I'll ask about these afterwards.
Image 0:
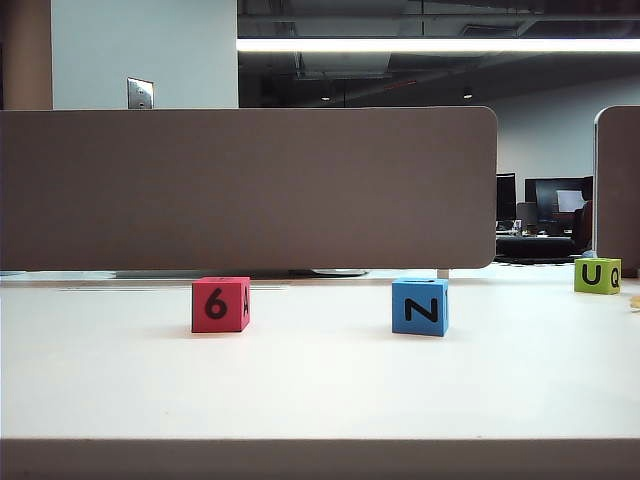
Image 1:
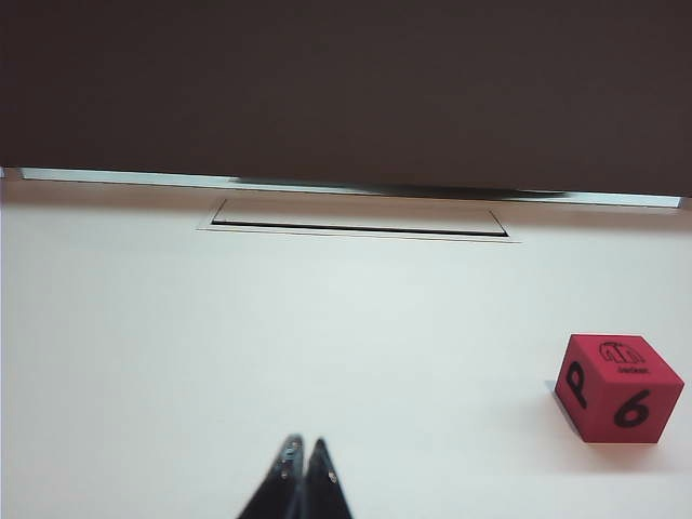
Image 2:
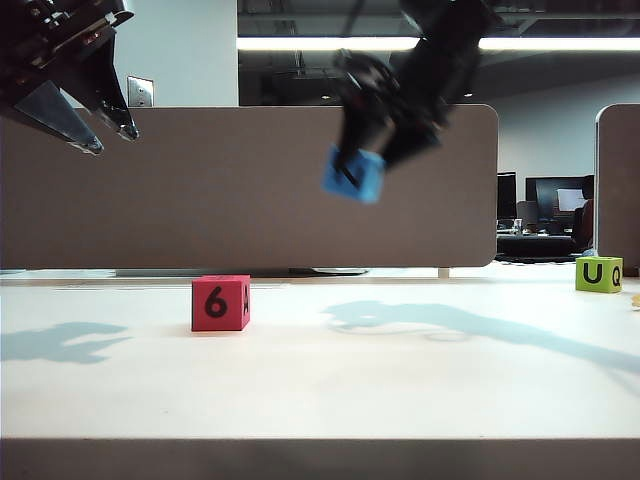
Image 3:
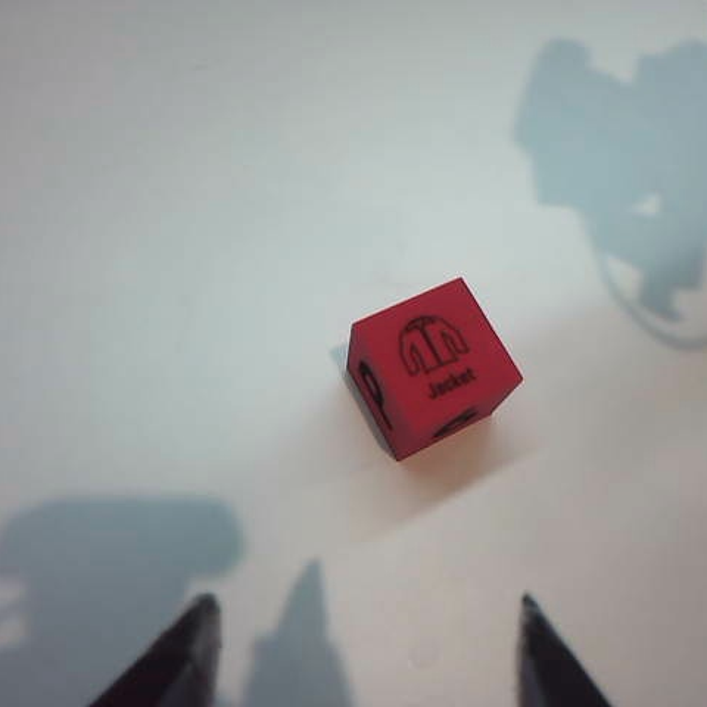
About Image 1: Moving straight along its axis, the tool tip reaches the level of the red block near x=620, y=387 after one hundred sixty-four millimetres.
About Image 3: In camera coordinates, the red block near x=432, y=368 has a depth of two hundred sixty-one millimetres.
